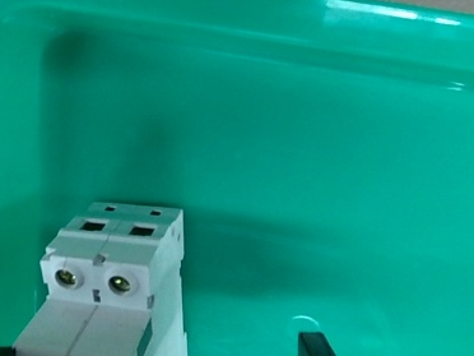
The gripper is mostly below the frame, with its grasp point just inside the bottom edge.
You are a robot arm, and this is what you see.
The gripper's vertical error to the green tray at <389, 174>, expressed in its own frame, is 2 inches up.
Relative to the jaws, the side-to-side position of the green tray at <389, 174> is 3 inches to the right.
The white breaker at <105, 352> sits 1 inch from the gripper's fingertips.
